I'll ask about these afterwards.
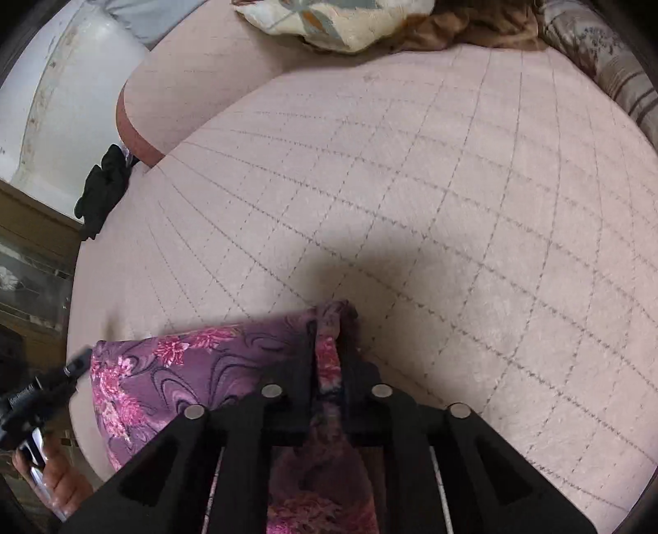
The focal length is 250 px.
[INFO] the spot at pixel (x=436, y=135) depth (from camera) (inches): 6.5
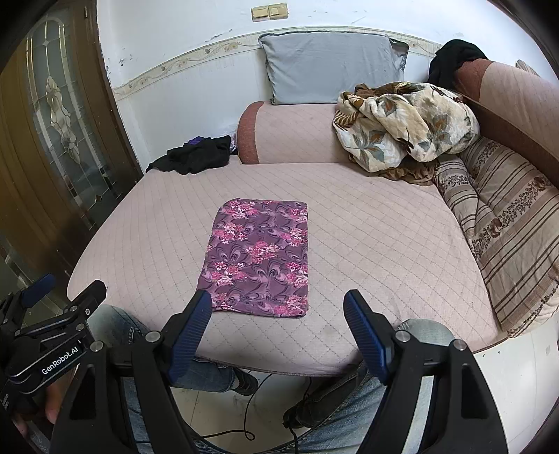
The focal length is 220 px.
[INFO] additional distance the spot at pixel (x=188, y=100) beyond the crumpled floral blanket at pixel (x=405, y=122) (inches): 19.5
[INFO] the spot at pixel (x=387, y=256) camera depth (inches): 17.6
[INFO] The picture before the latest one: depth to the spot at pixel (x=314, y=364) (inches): 3.6
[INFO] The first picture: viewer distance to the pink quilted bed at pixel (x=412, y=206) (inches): 6.2
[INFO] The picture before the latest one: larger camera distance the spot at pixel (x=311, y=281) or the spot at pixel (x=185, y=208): spot at pixel (x=185, y=208)
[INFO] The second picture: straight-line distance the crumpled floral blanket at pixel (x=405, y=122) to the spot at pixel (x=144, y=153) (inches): 63.9
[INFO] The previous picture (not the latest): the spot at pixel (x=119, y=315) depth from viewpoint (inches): 11.3
